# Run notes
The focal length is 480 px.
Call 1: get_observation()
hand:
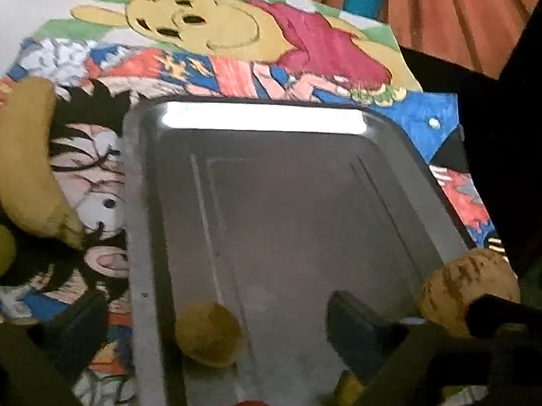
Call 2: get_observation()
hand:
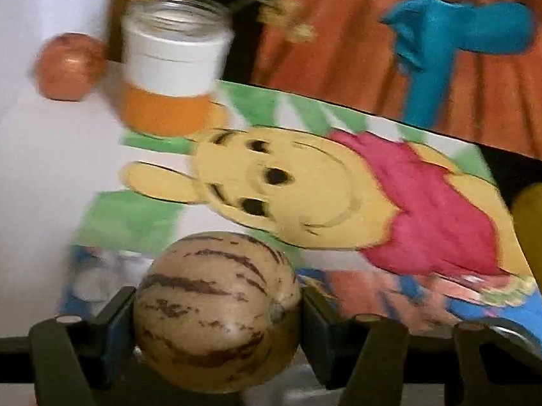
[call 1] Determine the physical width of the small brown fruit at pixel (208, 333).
Roughly 2.9 cm.

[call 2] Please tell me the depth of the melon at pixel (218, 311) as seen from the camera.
Its depth is about 12.2 cm.

